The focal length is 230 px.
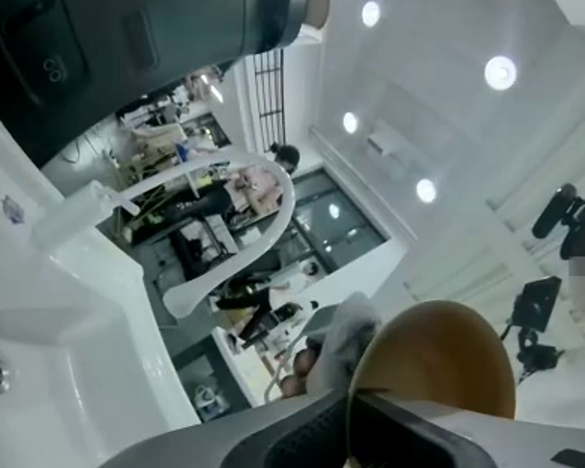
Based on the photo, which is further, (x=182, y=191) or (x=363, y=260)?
(x=363, y=260)

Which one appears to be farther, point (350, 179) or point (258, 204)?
point (350, 179)

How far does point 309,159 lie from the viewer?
602.5 cm

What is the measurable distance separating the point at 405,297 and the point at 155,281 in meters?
2.892

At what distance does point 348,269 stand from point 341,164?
2.727 m

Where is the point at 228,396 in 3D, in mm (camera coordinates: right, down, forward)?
(-311, 687, 848)

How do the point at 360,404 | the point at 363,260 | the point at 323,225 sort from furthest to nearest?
the point at 323,225
the point at 363,260
the point at 360,404

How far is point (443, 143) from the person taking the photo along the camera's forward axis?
3.094m

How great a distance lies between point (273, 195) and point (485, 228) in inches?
69.79

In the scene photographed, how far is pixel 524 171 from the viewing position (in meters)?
1.048

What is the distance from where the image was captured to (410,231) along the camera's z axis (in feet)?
14.693

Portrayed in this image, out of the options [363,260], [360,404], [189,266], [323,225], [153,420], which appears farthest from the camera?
[323,225]

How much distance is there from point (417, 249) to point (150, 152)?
358.2 centimetres

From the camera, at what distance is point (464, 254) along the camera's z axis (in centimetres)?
174.9

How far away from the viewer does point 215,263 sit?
4.547 ft

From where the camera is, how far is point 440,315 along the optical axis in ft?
0.354

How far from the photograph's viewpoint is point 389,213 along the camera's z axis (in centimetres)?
489.2

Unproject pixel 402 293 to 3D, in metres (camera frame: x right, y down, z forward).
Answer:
(1.490, 0.785, 2.782)

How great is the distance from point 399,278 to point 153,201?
2757 mm

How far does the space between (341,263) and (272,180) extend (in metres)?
3.447

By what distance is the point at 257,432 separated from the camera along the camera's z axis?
58 mm

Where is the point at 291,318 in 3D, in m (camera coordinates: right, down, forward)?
(-0.046, 1.409, 3.674)

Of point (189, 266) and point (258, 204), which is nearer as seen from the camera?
point (189, 266)
